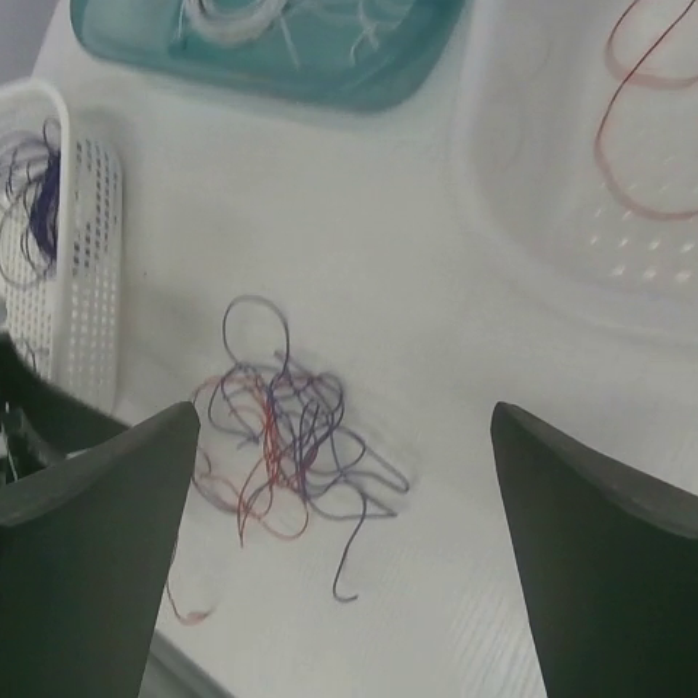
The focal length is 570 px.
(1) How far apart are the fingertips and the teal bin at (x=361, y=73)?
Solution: 29.8cm
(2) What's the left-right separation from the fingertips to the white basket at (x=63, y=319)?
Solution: Left by 22.5cm
